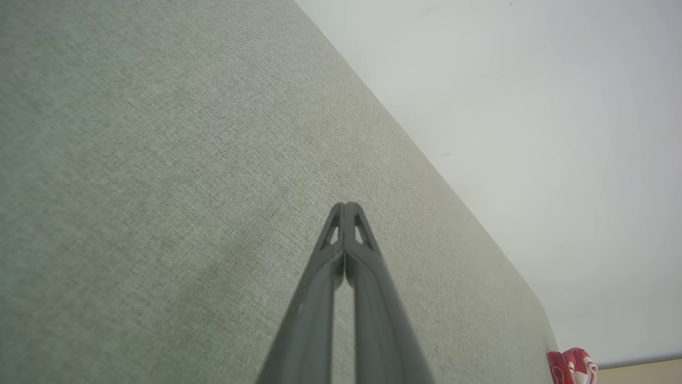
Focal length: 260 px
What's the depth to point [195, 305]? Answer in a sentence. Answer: In camera coordinates, point [195, 305] has a depth of 122 millimetres.
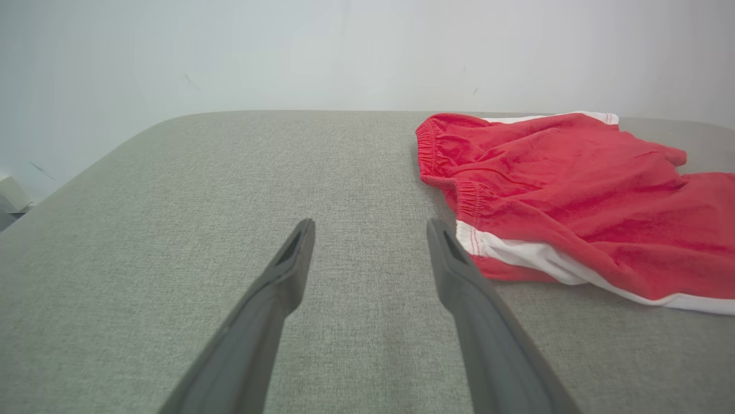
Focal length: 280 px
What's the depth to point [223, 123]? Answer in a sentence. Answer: In camera coordinates, point [223, 123] has a depth of 397 millimetres.
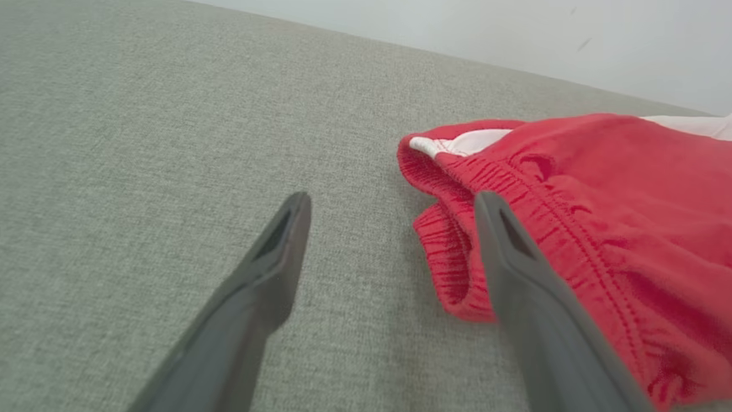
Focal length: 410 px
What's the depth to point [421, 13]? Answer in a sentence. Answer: In camera coordinates, point [421, 13] has a depth of 498 millimetres.
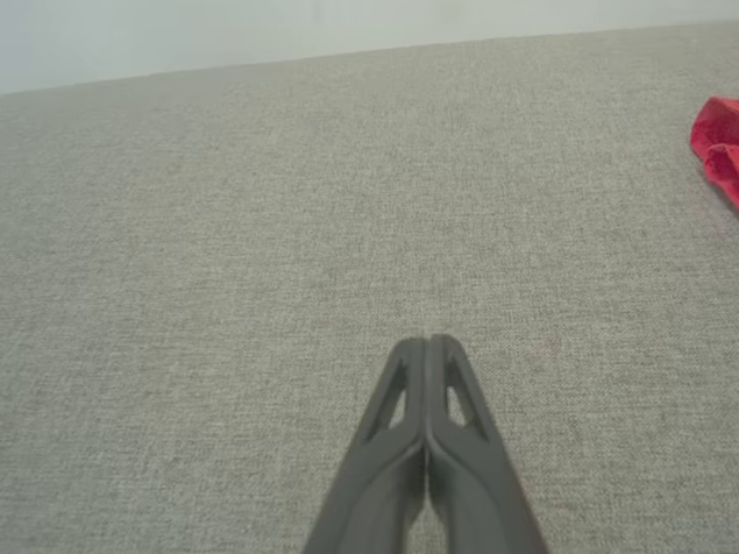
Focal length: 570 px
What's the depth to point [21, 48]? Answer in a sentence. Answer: In camera coordinates, point [21, 48] has a depth of 643 millimetres.
